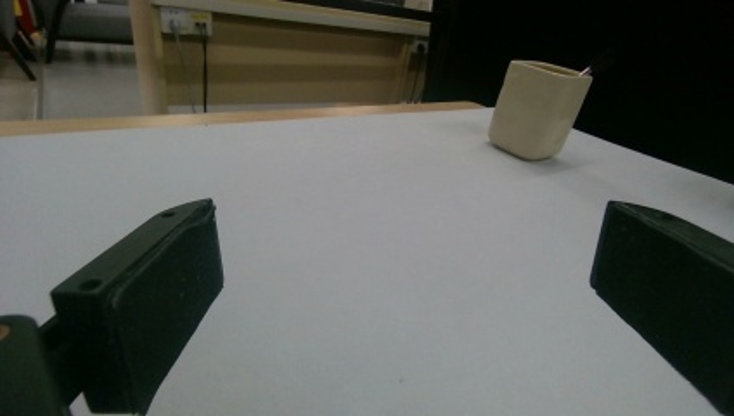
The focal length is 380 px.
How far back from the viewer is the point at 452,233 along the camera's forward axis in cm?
29.9

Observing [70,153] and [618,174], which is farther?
[618,174]

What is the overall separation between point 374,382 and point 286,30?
5.533 feet

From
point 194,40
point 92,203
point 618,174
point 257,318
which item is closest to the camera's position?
point 257,318

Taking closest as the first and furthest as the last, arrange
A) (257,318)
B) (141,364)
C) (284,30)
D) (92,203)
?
(141,364), (257,318), (92,203), (284,30)

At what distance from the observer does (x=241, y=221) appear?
26.6cm

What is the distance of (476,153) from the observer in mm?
473

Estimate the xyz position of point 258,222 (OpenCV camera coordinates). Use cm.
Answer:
(-7.7, 1.0, 26.8)

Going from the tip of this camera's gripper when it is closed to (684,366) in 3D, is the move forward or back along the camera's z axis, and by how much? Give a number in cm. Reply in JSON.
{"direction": "back", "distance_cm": 4.4}

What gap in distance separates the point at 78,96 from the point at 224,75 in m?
1.450

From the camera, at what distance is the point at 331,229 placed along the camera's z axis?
0.901 ft

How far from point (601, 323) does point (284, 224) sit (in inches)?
8.61

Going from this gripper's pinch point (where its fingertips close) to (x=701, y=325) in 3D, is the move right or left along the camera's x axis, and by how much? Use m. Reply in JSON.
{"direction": "right", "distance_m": 0.050}

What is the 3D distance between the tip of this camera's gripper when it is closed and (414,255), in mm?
155

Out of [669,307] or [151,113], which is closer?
[669,307]

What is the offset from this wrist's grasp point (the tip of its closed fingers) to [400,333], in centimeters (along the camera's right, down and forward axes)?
(0.8, 6.0, 8.8)

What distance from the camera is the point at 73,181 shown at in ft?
0.894

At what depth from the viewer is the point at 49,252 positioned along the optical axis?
0.209 m

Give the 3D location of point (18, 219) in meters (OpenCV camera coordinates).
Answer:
(-0.213, 0.007, 0.228)

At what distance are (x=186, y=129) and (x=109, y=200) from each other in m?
0.150

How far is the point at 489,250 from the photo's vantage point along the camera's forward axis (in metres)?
0.286

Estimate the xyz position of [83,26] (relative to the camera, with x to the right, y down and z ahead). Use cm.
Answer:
(-214.3, -137.2, 281.9)

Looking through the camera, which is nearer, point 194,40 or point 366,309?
point 366,309

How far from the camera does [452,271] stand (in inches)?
10.09

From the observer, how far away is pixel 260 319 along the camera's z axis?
195mm

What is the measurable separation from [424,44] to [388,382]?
6.880ft

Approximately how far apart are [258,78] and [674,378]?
5.562ft
